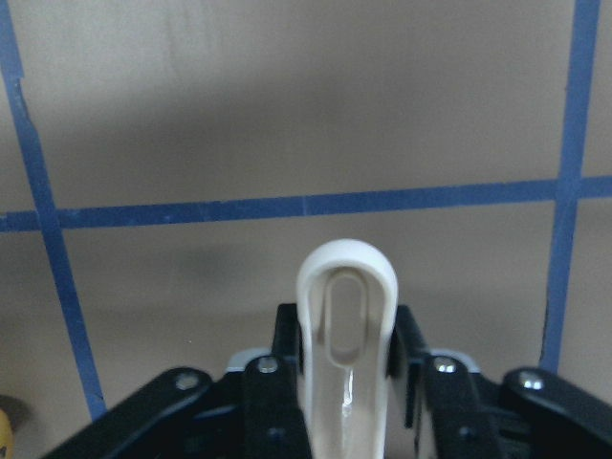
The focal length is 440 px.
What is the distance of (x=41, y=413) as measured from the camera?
239 mm

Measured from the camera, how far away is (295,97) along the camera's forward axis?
19.1 centimetres

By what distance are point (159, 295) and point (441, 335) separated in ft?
0.47

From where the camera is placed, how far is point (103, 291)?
0.717 feet

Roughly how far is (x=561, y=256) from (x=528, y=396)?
13.3 cm

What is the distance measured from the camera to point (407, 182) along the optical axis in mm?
202

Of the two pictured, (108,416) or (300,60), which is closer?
(108,416)

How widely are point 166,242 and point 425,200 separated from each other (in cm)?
12.4

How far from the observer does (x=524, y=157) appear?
19.5cm

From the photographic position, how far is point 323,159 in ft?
0.66

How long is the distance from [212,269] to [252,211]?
0.114 ft

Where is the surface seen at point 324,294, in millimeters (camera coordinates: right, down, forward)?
(5, 22, 146)

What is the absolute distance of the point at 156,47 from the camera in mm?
187

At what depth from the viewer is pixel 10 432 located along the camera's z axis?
23.5cm

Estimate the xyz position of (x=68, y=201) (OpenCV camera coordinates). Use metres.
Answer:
(-0.114, -0.013, 0.209)

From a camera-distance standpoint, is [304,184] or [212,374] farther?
[212,374]

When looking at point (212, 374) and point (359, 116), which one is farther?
point (212, 374)

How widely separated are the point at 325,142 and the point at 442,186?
0.06 meters

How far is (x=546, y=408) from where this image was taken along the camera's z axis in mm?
98

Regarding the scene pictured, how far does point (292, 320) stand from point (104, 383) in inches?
5.91

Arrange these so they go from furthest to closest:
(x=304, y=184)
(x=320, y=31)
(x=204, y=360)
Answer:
(x=204, y=360) > (x=304, y=184) > (x=320, y=31)

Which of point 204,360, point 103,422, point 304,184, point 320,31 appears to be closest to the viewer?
point 103,422

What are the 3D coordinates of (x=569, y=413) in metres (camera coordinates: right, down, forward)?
(0.056, 0.040, 0.095)
